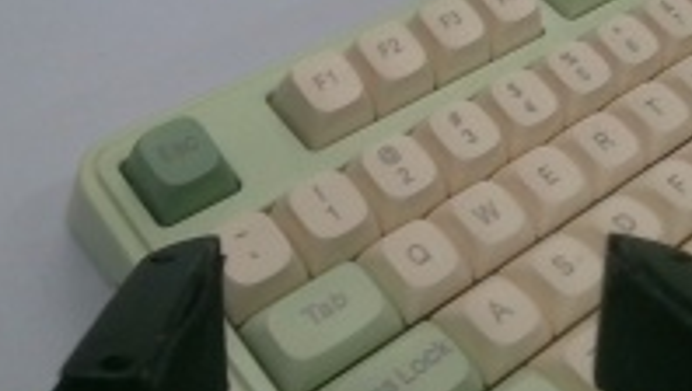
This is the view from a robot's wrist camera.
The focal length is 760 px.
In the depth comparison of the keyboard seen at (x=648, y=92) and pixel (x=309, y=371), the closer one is pixel (x=309, y=371).
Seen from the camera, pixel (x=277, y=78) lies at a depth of 0.185 meters.
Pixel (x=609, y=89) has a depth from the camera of 0.189 meters.
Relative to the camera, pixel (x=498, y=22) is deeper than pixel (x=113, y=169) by 0.031 meters.
